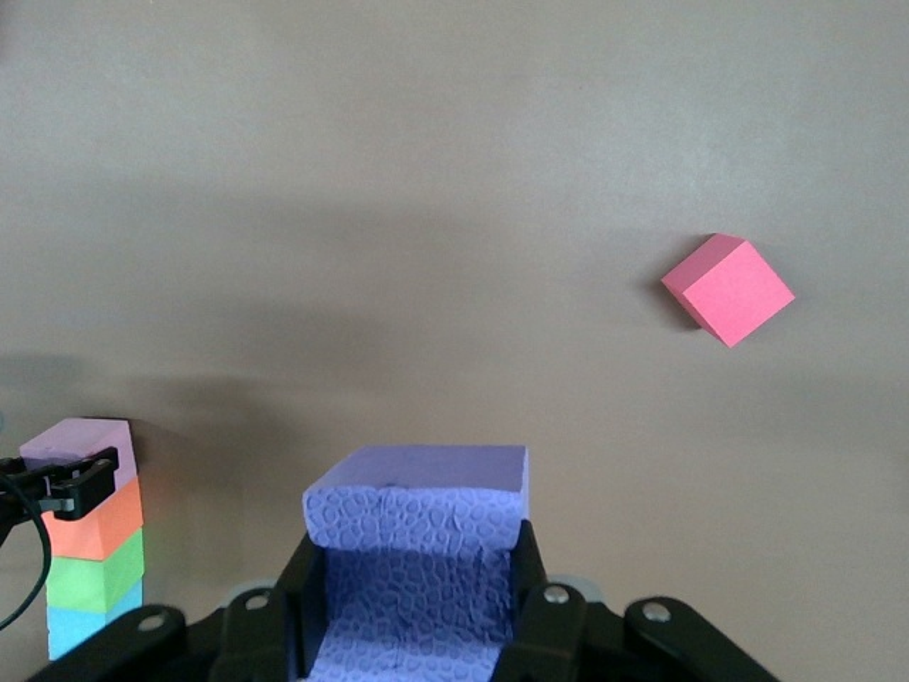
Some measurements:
If a scanner moves across this frame right to left, which of the orange block at (93, 536) or the pink block at (727, 287) gets scanned earlier?
the pink block

To swap the places of the pink block at (727, 287) and the light blue block at (71, 625), which way in the image must the pink block at (727, 287) move, right or left?
left

As a diptych made by cutting this image in two, which panel omits the orange block at (93, 536), left or right?
right

